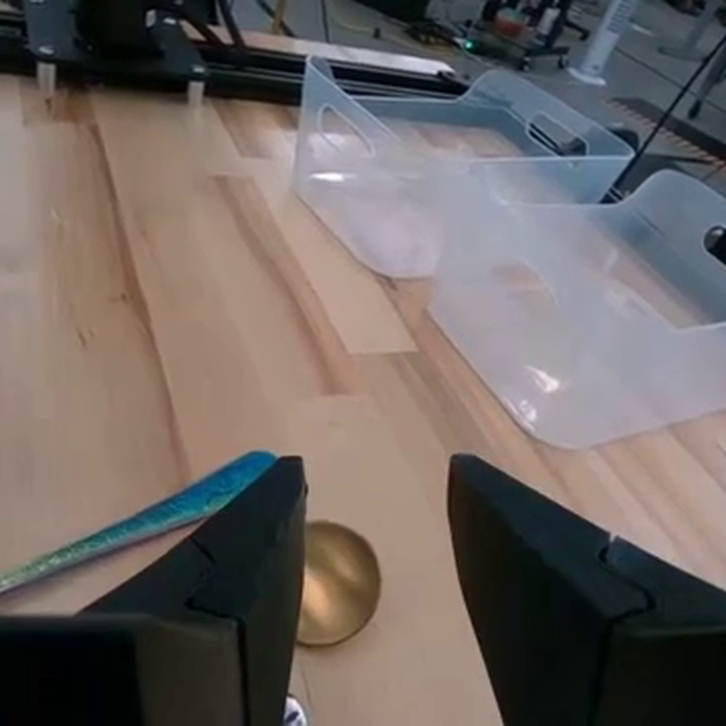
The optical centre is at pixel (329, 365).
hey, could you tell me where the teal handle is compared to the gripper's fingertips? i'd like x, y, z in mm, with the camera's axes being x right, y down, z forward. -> (-84, 38, 110)
